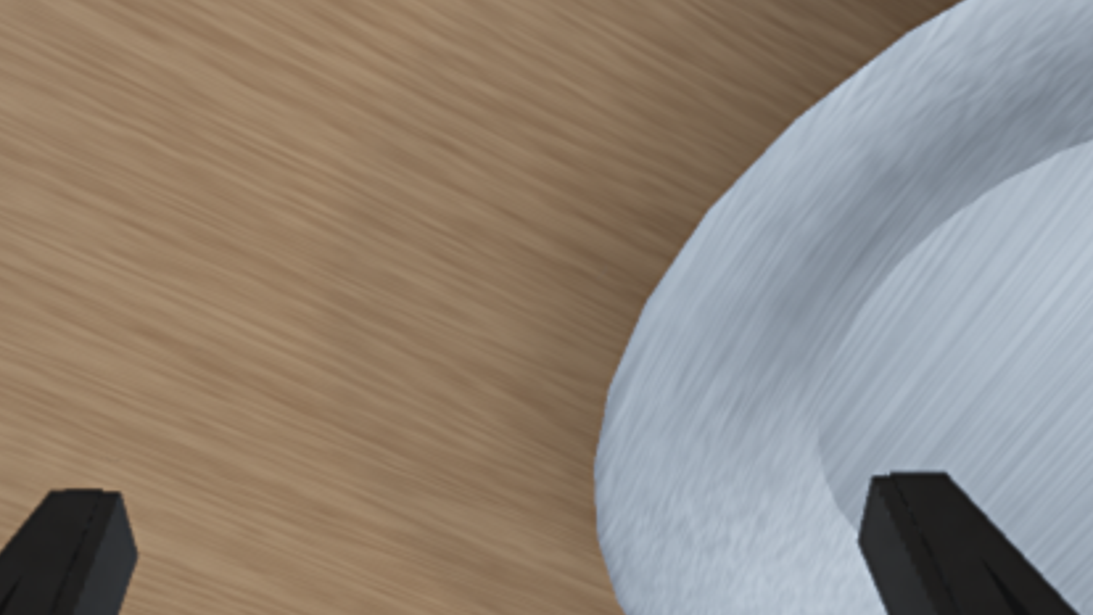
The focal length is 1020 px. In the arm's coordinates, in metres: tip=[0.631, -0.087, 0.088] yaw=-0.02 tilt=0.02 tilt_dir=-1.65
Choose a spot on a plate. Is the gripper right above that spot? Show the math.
Plate: pixel (999, 310)
Where the gripper would land: (479, 31)
Offset right in the picture ≈ 0.109 m
Offset up in the picture ≈ -0.066 m
Picture right, in the arm's axes = (cos(yaw), sin(yaw)) = (cos(-0.02), sin(-0.02)) = (1.000, -0.020)
Picture up, in the arm's axes = (-sin(yaw), cos(yaw)) = (0.020, 1.000)
Move = offset right × picture right + offset up × picture up = 0.109 × (1.000, -0.020) + (-0.066) × (0.020, 1.000) = (0.108, -0.068) m
New position = tip + move = (0.631, -0.087) + (0.108, -0.068) = (0.739, -0.155) m
Length of the move = √(0.108² + (-0.068)²) = 0.128 m
Lined up (within 0.02 m)? 0.128 ≥ 0.02, so no
